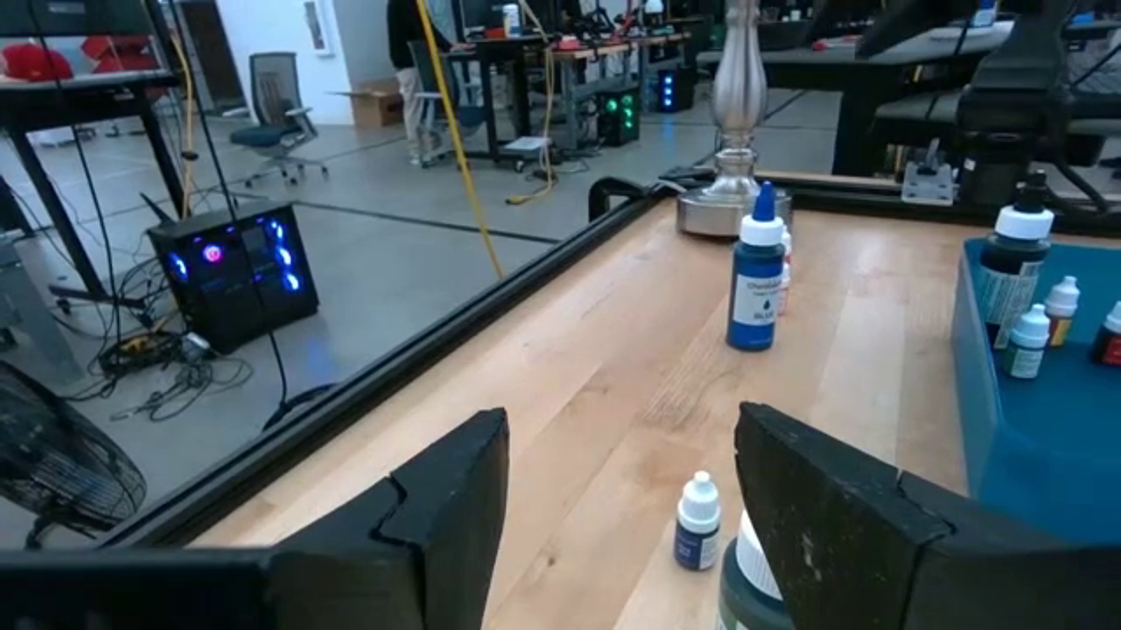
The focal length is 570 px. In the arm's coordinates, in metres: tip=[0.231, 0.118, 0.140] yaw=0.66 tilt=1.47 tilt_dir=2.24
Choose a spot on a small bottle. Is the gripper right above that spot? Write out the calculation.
Small bottle: at (699, 524)
Going straight down, the gripper lands: below the image
Error right in the image: about 0.039 m
Error up in the image: about 0.086 m
Image right, in the arm's axes = (cos(yaw), sin(yaw)) = (cos(0.66), sin(0.66)) = (0.790, 0.613)
Image up, in the arm's axes = (-sin(yaw), cos(yaw)) = (-0.613, 0.790)
Move = error right * image right + error up * image up = 0.039 * (0.790, 0.613) + 0.086 * (-0.613, 0.790) = (-0.022, 0.092) m
New position = tip + move = (0.231, 0.118) + (-0.022, 0.092) = (0.209, 0.210) m
Length of the move = sqrt((-0.022)^2 + 0.092^2) = 0.095 m
Lined up (within 0.02 m)? 0.095 >= 0.02, so no
